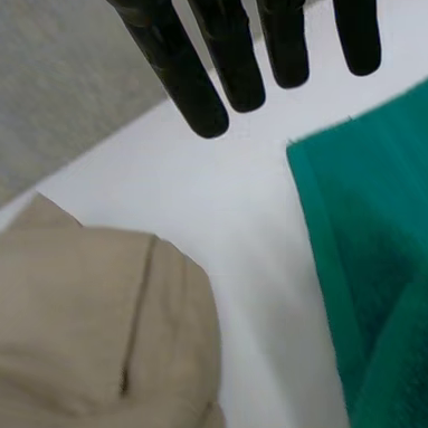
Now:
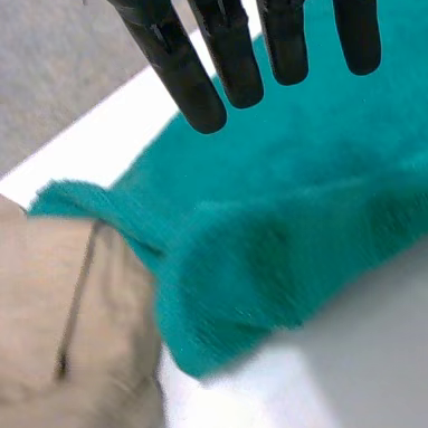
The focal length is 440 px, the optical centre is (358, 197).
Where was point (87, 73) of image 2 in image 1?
[131, 83]
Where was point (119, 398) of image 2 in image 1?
[190, 420]
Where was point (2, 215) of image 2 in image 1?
[53, 220]
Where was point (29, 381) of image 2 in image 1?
[92, 395]
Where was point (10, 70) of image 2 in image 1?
[59, 77]
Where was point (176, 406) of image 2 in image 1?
out of view
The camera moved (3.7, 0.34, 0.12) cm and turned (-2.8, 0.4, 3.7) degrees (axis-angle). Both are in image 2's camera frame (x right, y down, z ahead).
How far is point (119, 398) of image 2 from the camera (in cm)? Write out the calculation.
In image 1: (190, 420)
Lens distortion: small
Corrected for the turn = (190, 420) rotated by (2.8, -0.4, -3.7) degrees = (204, 404)
Disparity in x = 204 - 119 = 85 px
Pixels from centre = 204 - 358 = -154 px
Depth = (focal length × move right - pixels from centre × move ahead) / disparity = (440 × 3.7 - (-154) × 0.12) / 85 = (1628 - (-18.48)) / 85 = 1646.48 / 85 = 19.4 cm
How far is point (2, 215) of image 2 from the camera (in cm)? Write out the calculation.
In image 1: (53, 220)
Lens distortion: too large to triangulate
Estimated depth ≈ 34.3 cm
